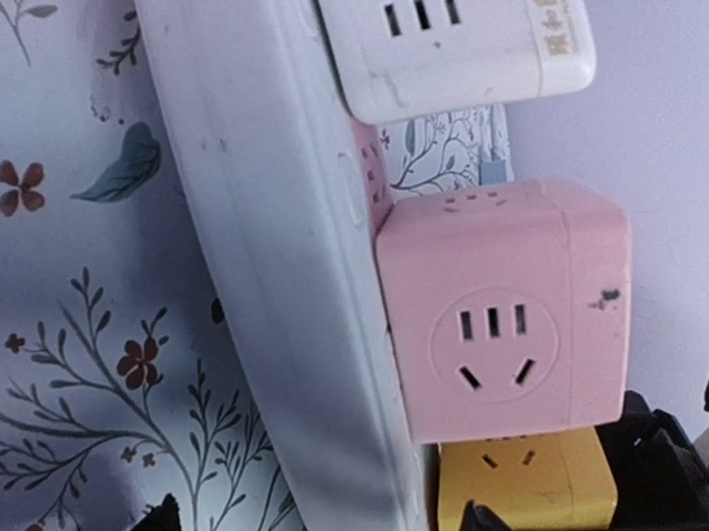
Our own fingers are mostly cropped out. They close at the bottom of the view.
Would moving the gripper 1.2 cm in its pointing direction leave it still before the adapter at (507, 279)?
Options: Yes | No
Yes
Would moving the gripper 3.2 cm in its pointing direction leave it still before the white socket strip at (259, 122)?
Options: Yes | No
No
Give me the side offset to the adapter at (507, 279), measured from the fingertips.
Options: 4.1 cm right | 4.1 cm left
4.1 cm right
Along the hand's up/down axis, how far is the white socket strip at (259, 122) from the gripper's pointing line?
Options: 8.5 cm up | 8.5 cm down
8.5 cm up
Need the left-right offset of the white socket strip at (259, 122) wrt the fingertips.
1.1 cm left.
